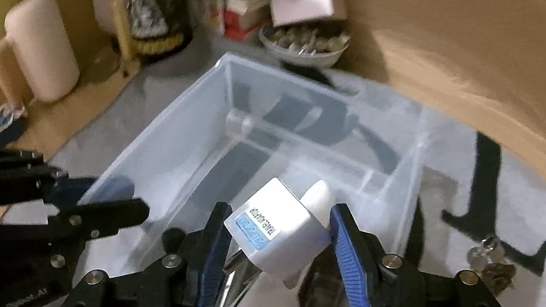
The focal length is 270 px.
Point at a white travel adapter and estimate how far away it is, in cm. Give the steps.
Location: (276, 229)
Endpoints: (249, 259), (305, 205)
Span in the image = √((305 − 249)² + (259 − 205)²) = 78 px
True span ≈ 2.9 cm
Depth = focal length × true span ÷ span in the image = 270 × 2.9 ÷ 78 = 10.0 cm
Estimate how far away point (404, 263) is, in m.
0.074
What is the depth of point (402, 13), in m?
0.272
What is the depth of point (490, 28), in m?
0.216
